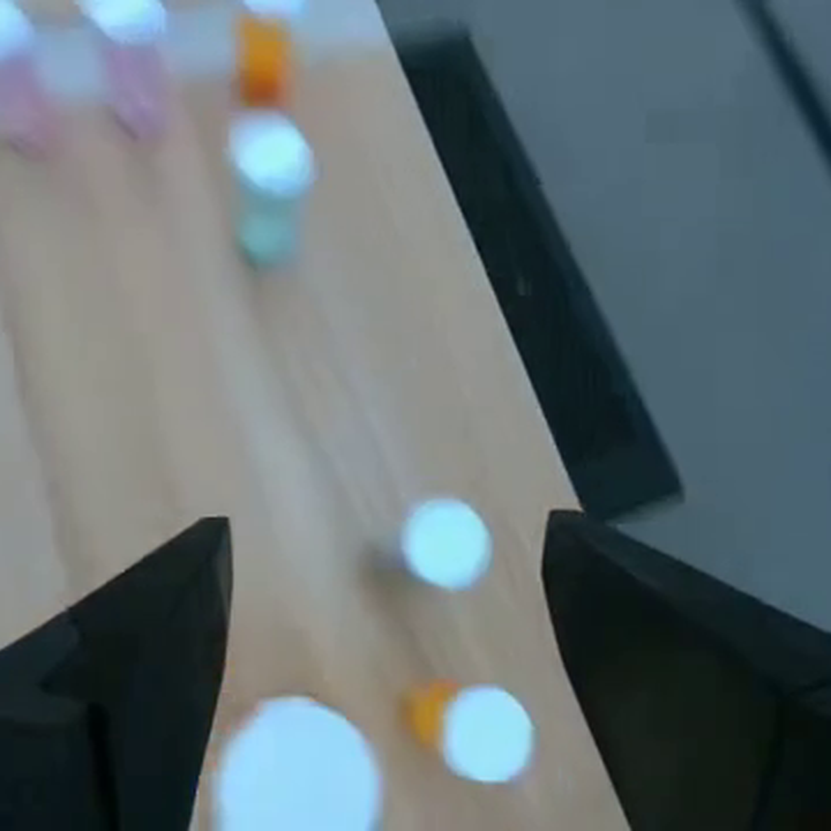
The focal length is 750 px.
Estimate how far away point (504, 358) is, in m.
0.314
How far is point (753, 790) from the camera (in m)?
0.062
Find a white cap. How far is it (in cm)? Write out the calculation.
Position in the image: (296, 772)
Opposite edges: (220, 764), (375, 764)
Span in pixels = 375 - 220 = 155 px
Real span ≈ 4.3 cm
Distance from the camera = focal length * real span / span in pixels = 750 * 4.3 / 155 = 20.8 cm
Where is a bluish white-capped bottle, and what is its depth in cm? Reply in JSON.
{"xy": [271, 153], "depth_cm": 25.6}
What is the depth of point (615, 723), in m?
0.084
